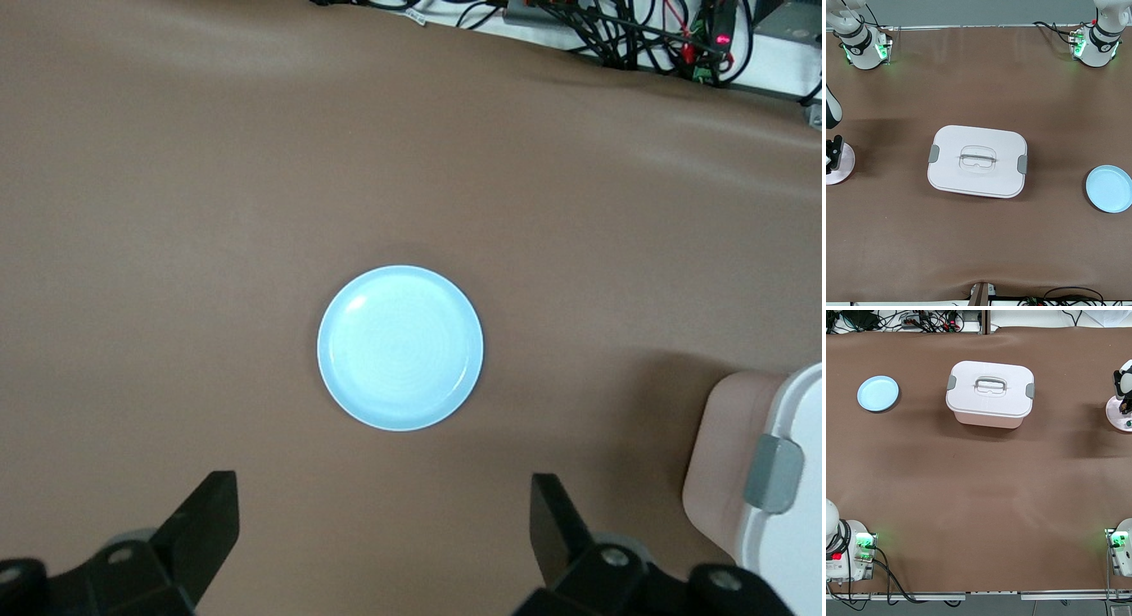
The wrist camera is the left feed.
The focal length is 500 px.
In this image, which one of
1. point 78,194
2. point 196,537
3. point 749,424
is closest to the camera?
point 196,537

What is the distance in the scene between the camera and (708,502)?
524 mm

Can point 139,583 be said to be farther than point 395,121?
No

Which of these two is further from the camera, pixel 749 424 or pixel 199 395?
pixel 199 395

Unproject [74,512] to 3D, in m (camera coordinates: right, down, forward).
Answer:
(-0.384, 0.224, 0.555)

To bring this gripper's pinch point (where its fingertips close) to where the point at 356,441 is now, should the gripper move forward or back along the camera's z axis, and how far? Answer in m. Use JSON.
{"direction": "forward", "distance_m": 0.408}

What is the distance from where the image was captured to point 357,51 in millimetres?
581

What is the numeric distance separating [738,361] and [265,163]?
610 millimetres

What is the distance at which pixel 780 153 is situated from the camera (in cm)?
60.2

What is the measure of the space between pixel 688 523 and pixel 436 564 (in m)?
0.306

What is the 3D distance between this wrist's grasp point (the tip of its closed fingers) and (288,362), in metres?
0.428

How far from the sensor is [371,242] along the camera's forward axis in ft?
1.896

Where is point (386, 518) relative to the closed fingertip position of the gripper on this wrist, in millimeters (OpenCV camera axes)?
(-22, 173, 408)

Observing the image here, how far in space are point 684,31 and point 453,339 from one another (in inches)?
18.35

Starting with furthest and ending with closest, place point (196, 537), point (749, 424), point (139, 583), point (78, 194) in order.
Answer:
point (78, 194) → point (749, 424) → point (196, 537) → point (139, 583)

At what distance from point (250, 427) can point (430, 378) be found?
0.213 m

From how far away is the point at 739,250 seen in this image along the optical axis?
0.599m

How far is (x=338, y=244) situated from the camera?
576mm

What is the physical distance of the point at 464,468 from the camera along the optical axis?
0.578 metres

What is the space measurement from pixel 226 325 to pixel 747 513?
554 mm

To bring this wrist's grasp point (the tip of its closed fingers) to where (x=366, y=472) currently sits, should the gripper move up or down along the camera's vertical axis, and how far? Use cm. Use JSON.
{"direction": "down", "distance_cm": 12.1}

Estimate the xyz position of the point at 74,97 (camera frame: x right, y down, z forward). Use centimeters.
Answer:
(-39.0, -24.6, 56.3)

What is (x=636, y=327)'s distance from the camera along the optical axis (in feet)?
1.939

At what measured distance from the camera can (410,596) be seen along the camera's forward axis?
1.875 feet

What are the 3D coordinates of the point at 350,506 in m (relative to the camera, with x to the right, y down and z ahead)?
(-0.075, 0.222, 0.571)

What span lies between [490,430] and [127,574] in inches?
20.12

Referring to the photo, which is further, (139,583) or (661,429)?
(661,429)
